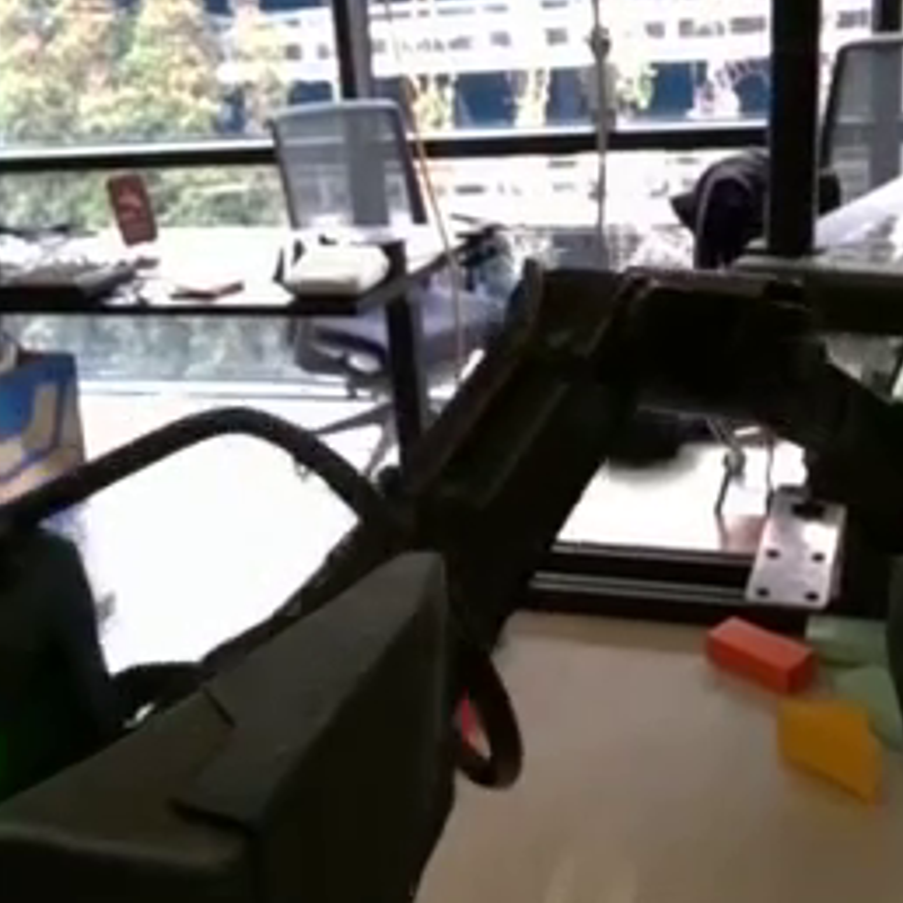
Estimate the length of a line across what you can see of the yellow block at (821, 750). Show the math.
Actual size ≈ 5.0 cm
Opposite edges: (782, 750), (880, 750)
Apparent size = 880 - 782 = 98 px
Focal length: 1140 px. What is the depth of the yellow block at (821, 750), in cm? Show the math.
Distance from the camera = focal length · actual size / apparent size = 1140 · 5.0 / 98 = 58.2 cm
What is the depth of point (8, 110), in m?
3.667
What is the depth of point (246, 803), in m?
0.061
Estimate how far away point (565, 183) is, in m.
3.477
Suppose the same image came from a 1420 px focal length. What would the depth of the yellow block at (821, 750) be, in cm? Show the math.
Distance from the camera = focal length · actual size / apparent size = 1420 · 5.0 / 98 = 72.4 cm
